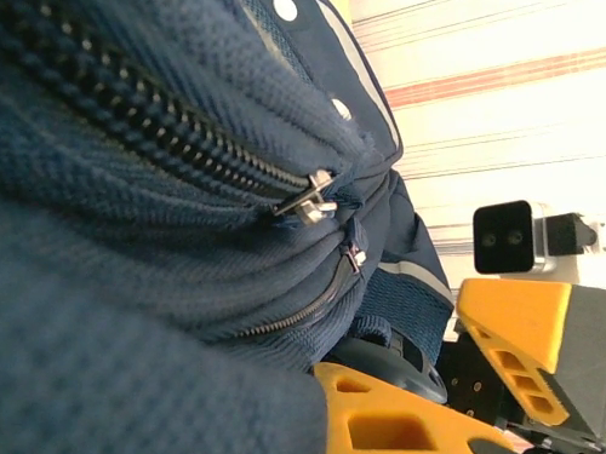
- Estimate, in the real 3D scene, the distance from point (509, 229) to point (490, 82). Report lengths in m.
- about 0.429 meters
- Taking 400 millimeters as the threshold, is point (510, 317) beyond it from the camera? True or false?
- false
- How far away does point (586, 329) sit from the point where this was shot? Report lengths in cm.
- about 15.8 centimeters
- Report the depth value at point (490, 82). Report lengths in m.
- about 0.618 meters
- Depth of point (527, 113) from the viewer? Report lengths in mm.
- about 605 millimeters
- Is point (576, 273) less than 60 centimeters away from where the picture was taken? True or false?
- true
